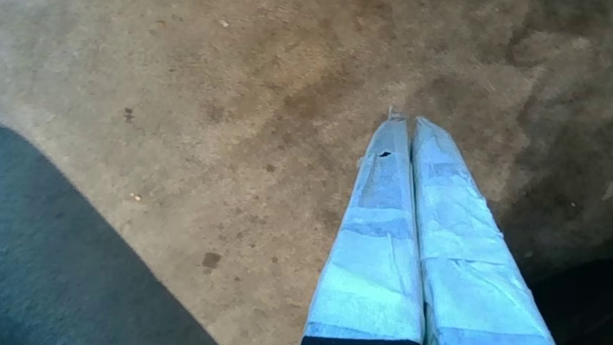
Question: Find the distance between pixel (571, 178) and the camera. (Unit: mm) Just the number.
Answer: 483

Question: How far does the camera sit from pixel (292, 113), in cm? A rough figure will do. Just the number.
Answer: 50

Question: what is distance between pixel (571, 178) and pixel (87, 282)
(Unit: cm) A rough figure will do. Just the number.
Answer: 56

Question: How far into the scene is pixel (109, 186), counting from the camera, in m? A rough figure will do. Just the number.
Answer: 0.56

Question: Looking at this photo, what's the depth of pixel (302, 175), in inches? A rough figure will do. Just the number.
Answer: 21

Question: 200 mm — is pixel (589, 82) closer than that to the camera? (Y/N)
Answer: N.

